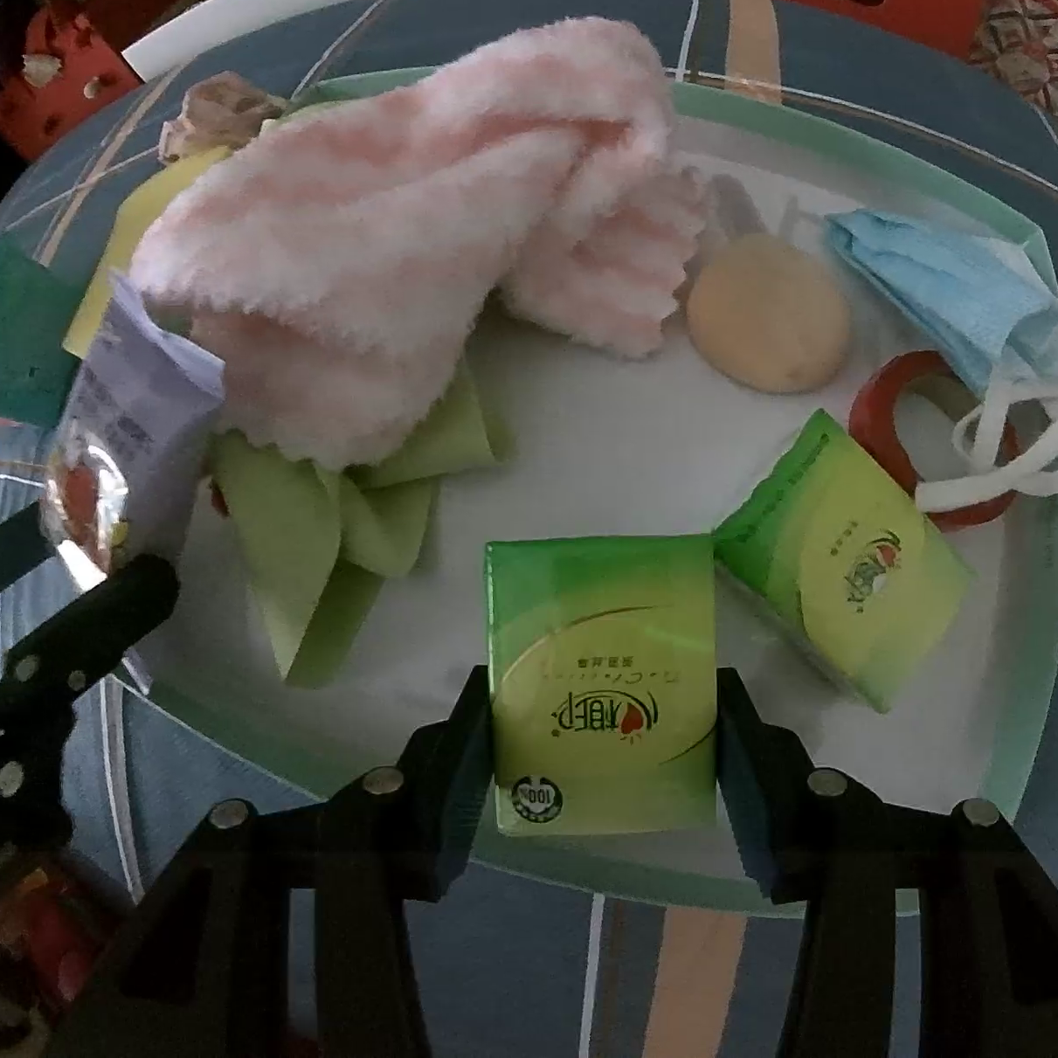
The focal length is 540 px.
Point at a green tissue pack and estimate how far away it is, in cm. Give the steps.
Location: (603, 674)
Endpoints: (490, 689), (716, 683)
Size in pixels = sqrt((716 - 490)**2 + (689 - 683)**2) = 226 px
Real size ~ 4.8 cm
Depth = focal length * real size / size in pixels = 540 * 4.8 / 226 = 11.5 cm
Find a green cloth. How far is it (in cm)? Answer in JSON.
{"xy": [336, 526], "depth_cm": 12.4}
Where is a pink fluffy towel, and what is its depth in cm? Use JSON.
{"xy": [415, 246], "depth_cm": 9.6}
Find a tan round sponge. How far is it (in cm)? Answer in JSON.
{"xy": [769, 325], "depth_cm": 13.9}
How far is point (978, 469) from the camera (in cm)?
10.7
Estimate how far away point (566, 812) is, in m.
0.103
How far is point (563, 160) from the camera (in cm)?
10.5
